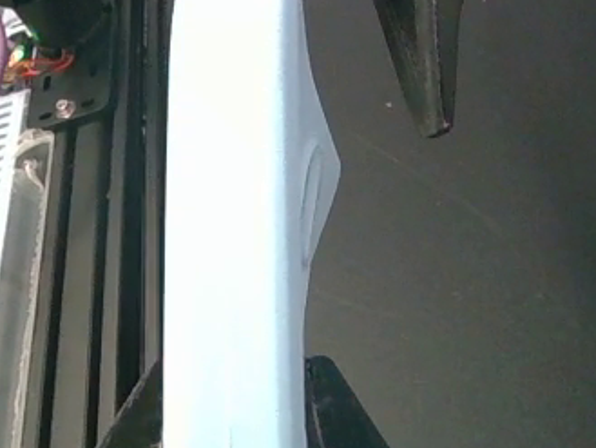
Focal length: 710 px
- Would you say pixel <263, 68> or pixel <412, 122> is farther from the camera?
= pixel <412, 122>
- Depth of pixel <419, 169> from the viewer, in inches? Number only.
= 16.2
- How much distance separates the camera from pixel <401, 258>, in inches? Number only.
= 15.3
